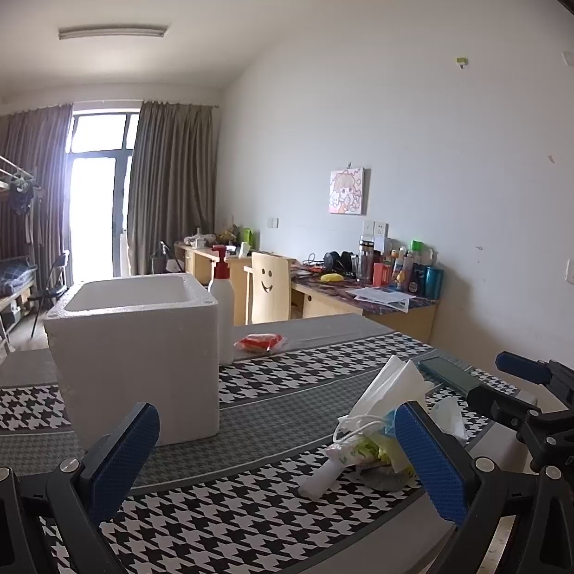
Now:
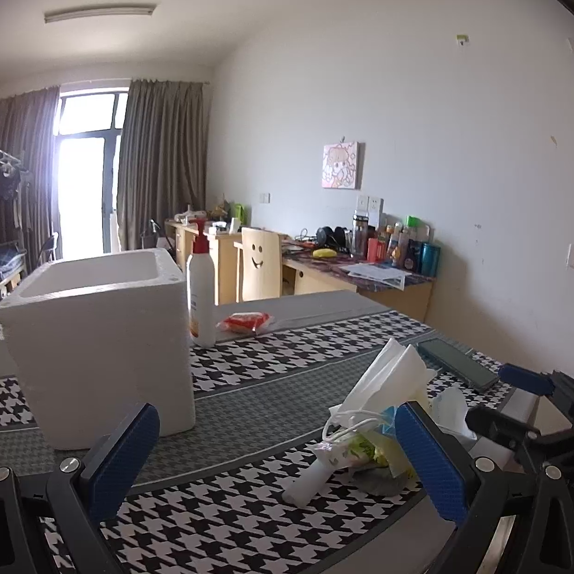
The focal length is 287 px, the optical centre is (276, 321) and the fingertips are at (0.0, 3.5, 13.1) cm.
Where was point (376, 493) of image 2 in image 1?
[380, 489]
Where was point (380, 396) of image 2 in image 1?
[383, 404]
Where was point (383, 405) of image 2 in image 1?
[386, 410]
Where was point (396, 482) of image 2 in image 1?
[398, 478]
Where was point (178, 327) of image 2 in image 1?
[210, 345]
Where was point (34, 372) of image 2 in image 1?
[76, 380]
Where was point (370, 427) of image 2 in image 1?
[375, 429]
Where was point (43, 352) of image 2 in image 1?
[86, 361]
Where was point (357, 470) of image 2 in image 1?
[363, 469]
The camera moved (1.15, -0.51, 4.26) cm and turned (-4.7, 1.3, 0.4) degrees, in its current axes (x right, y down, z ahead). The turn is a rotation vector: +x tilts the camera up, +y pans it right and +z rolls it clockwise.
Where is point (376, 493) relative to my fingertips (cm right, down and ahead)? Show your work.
In image 1: (380, 489)
Lens distortion: large, but it mostly cancels out here
With the camera's turn undone = (380, 489) rotated by (4.7, -1.3, -0.4) degrees = (369, 457)
Shift in y = 457 − 493 = -36 px
Pixels from centre = 457 − 321 = 136 px
Depth = (focal length × move down − pixels from centre × move ahead) ÷ shift = (287 × (-0.51) − 136 × 4.26) ÷ (-36) = (-146.37 − 579.36) ÷ (-36) = -725.73 ÷ (-36) = 20.2 cm
Right of the camera ≈ 8.4 cm
Down from the camera ≈ 14.8 cm
From the fingertips = (right, down, depth) − fingertips = (8.4, 14.8, 20.2) − (0.0, 3.5, 13.1) = (8.4, 11.3, 7.1) cm
Between the fingers? no
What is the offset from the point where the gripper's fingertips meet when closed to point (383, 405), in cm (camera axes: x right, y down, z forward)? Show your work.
In image 1: (386, 410)
Lens distortion: too large to triangulate
Depth ≈ 22.8 cm
Right of the camera ≈ 9.2 cm
Down from the camera ≈ 7.3 cm
From the fingertips = (right, down, depth) − fingertips = (9.2, 7.3, 22.8) − (0.0, 3.5, 13.1) = (9.2, 3.8, 9.7) cm
Between the fingers? no
